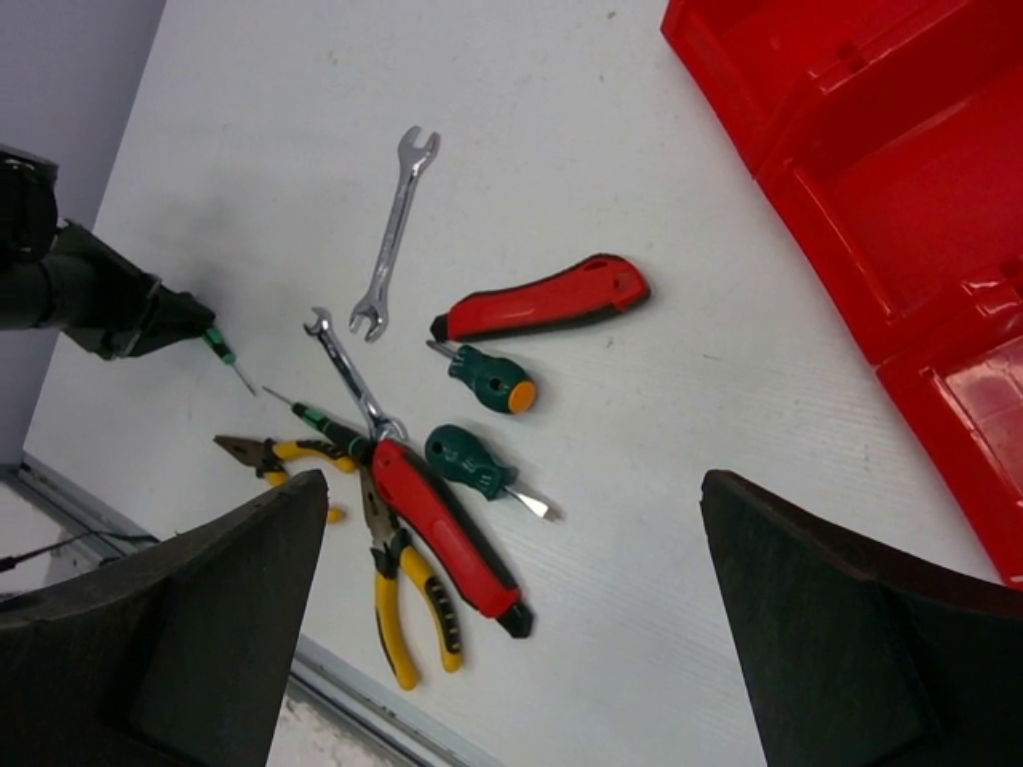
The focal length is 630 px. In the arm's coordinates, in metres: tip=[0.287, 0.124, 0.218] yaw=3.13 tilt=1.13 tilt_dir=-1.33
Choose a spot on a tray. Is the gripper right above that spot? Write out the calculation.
Tray: pixel (833, 112)
Spot straight below the gripper: (706, 509)
Gap right in the picture ≈ 0.085 m
Gap up in the picture ≈ 0.177 m
Picture right, in the arm's axes = (cos(yaw), sin(yaw)) = (cos(3.13), sin(3.13)) = (-1.000, 0.012)
Picture up, in the arm's axes = (-sin(yaw), cos(yaw)) = (-0.012, -1.000)
Move = gap right × picture right + gap up × picture up = 0.085 × (-1.000, 0.012) + 0.177 × (-0.012, -1.000) = (-0.087, -0.176) m
Target = tip + move = (0.287, 0.124) + (-0.087, -0.176) = (0.200, -0.052) m
Distance to move = √((-0.087)² + (-0.176)²) = 0.196 m
Lined up (within 0.02 m)? 0.196 ≥ 0.02, so no
